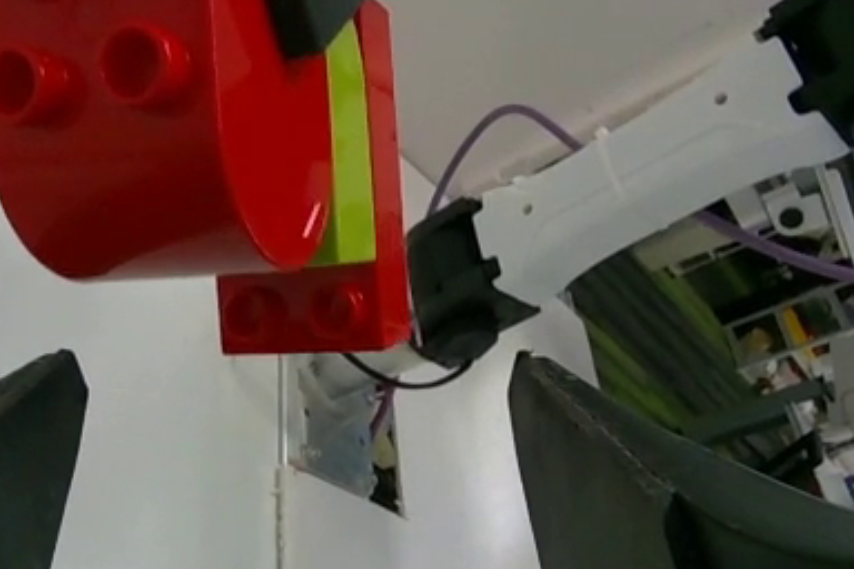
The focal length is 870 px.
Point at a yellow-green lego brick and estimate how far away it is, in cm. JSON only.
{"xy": [350, 241], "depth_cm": 13.8}
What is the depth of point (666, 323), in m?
4.833
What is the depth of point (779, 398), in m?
3.286
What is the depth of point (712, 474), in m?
0.089
